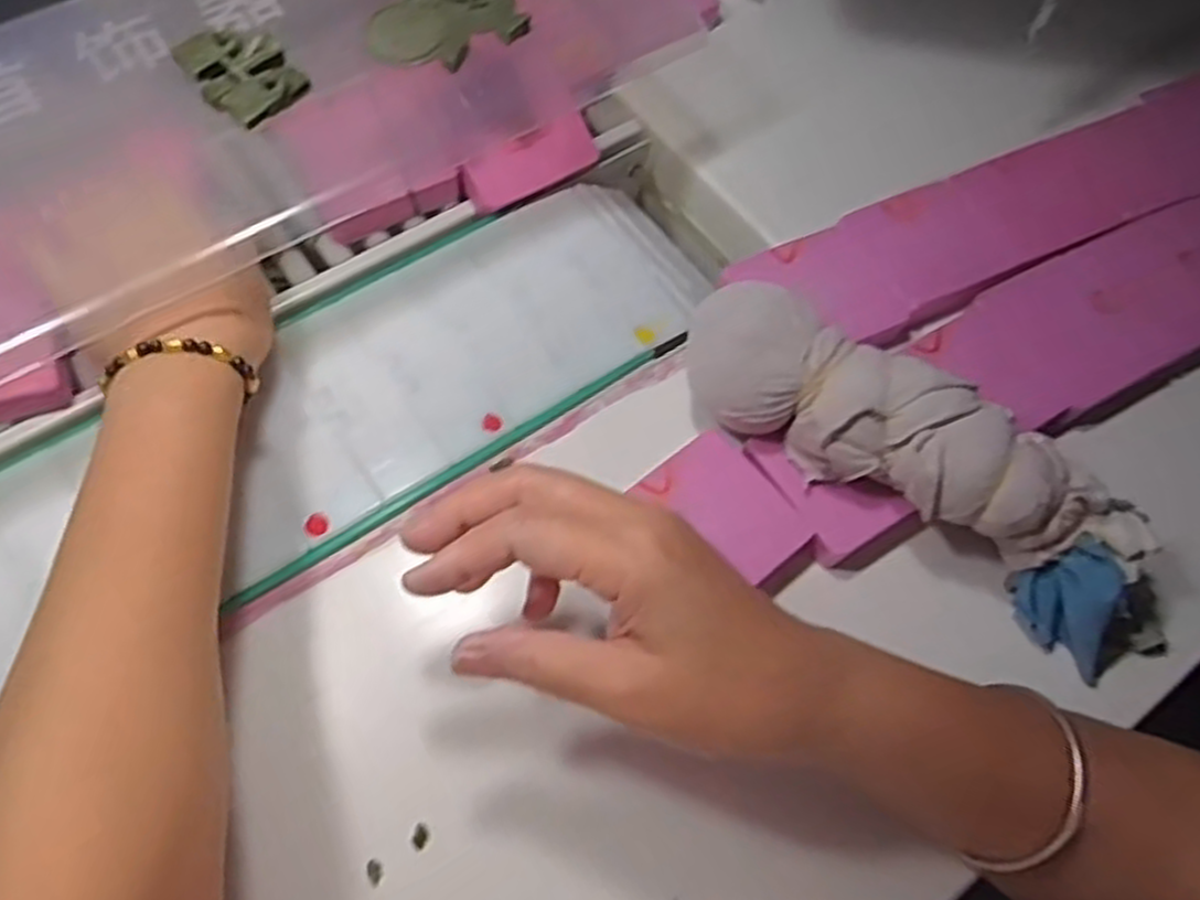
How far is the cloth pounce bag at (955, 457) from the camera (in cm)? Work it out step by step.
Opposite edges: (691, 321), (1167, 642)
True size ≈ 25.5 cm
Size in pixels = √((1167 − 691)² + (642 − 321)²) = 574 px
Focal length ≈ 850 px
Distance = focal length × true size ÷ size in pixels = 850 × 25.5 ÷ 574 = 37.8 cm
